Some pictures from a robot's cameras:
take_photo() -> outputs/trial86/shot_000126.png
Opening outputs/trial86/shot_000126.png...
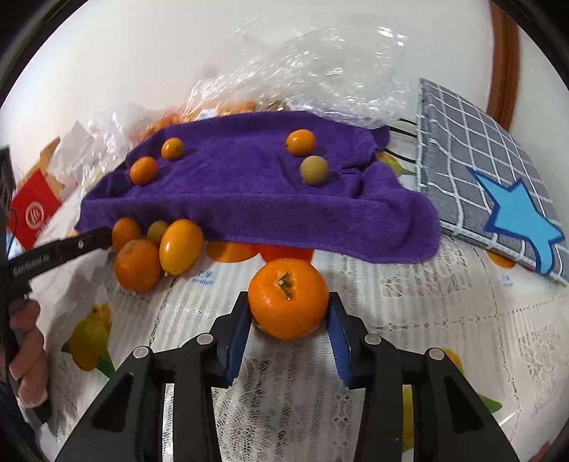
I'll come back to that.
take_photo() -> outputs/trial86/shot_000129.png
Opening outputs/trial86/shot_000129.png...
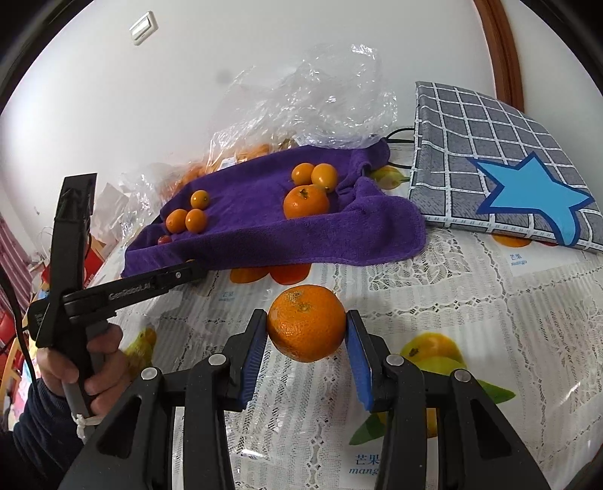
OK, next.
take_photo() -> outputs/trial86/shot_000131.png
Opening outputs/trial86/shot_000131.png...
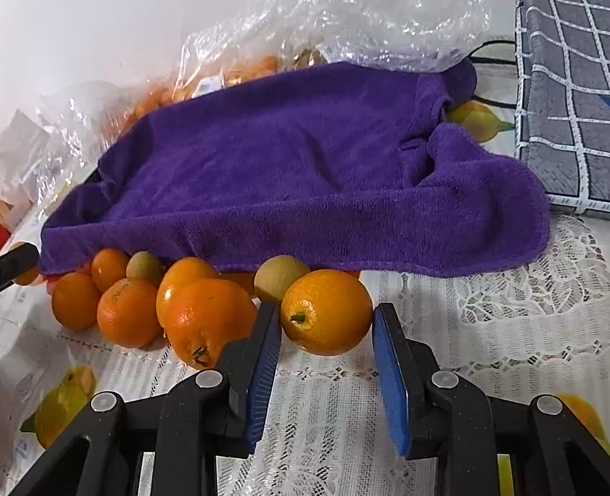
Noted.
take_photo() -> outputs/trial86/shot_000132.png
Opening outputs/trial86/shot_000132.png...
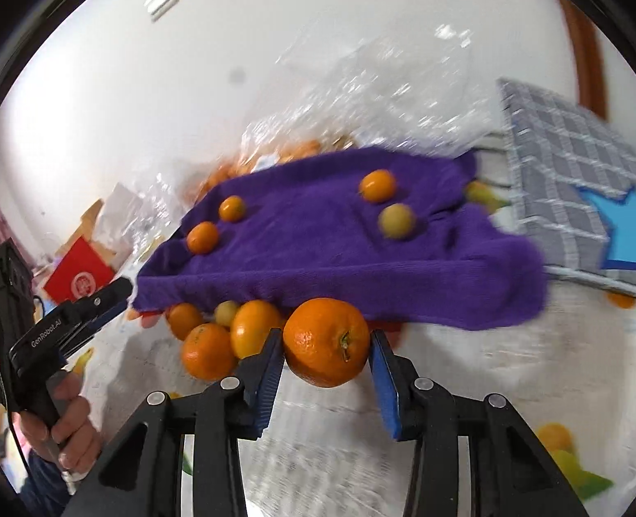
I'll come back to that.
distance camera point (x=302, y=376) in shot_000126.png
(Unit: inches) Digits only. 3.9
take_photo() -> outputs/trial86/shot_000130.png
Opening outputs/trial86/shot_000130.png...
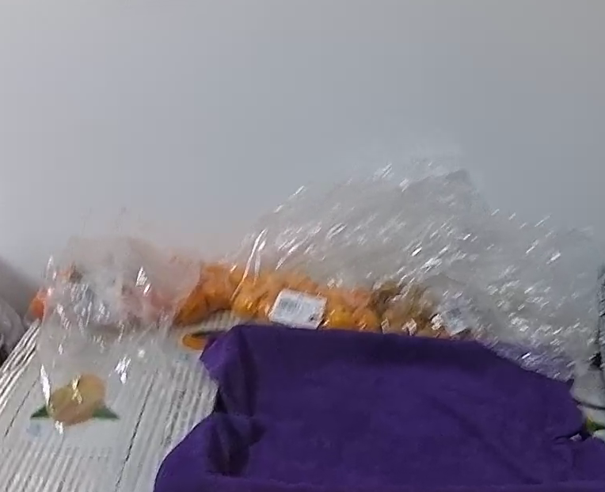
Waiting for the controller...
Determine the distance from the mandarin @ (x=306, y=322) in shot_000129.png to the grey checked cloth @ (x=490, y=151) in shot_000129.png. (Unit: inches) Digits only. 11.5
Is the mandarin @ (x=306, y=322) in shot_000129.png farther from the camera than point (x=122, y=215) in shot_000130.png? No.
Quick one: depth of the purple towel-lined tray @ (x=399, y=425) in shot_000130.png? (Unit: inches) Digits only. 15.8
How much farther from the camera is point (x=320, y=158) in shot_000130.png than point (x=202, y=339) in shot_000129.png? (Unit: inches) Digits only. 17.3
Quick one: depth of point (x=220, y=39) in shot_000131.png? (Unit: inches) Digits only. 16.1
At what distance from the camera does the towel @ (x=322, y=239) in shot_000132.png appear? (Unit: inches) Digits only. 8.9
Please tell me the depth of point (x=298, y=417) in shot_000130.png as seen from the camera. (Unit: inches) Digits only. 15.9
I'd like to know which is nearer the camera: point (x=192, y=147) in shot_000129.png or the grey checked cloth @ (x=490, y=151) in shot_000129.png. grey checked cloth @ (x=490, y=151) in shot_000129.png
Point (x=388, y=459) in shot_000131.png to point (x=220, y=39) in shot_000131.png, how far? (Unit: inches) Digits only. 19.2
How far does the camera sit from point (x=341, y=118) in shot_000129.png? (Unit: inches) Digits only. 12.3
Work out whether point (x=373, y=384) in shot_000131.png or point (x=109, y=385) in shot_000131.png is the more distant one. point (x=109, y=385) in shot_000131.png
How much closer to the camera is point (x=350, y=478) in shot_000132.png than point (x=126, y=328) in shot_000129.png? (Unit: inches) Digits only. 4.7
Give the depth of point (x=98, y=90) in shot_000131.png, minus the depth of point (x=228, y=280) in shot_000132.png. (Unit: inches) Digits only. 9.5
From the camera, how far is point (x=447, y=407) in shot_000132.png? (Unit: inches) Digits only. 2.3
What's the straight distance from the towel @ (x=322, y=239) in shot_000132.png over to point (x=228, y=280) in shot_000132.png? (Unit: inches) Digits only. 3.6
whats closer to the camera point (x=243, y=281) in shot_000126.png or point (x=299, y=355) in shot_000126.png point (x=299, y=355) in shot_000126.png
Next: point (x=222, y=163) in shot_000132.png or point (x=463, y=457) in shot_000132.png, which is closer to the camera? point (x=463, y=457) in shot_000132.png
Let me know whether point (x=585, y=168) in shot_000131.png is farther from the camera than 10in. No.
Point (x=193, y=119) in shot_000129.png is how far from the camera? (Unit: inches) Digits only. 18.7
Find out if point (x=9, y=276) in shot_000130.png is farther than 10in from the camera Yes.
